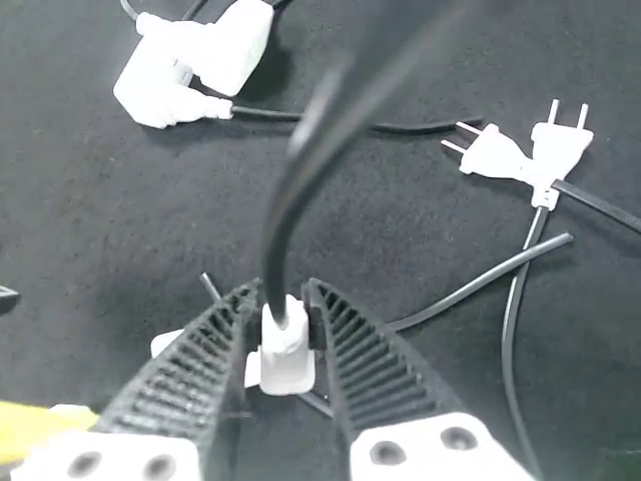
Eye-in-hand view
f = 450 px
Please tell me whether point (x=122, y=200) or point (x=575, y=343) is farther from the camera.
point (x=122, y=200)

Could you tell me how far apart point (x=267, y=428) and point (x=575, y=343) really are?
133 millimeters

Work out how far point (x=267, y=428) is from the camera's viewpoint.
195 millimeters

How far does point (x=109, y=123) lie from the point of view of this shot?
265 millimeters

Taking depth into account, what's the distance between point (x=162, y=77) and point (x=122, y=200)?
69 millimeters

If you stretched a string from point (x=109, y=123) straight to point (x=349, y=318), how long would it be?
215 millimeters

